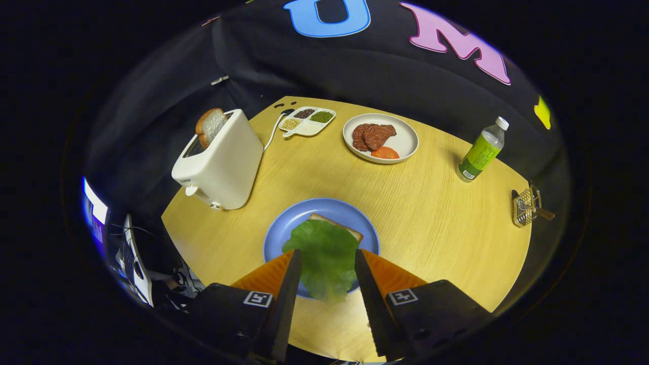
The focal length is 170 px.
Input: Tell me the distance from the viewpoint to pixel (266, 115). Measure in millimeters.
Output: approx. 587 millimeters
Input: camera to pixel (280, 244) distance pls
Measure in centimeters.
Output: approx. 27.9 centimeters
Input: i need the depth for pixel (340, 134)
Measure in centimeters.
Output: approx. 45.4 centimeters
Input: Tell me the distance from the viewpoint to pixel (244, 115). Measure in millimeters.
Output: approx. 326 millimeters
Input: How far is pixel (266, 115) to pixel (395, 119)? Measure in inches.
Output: approx. 19.3 inches
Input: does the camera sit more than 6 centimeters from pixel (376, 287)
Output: yes
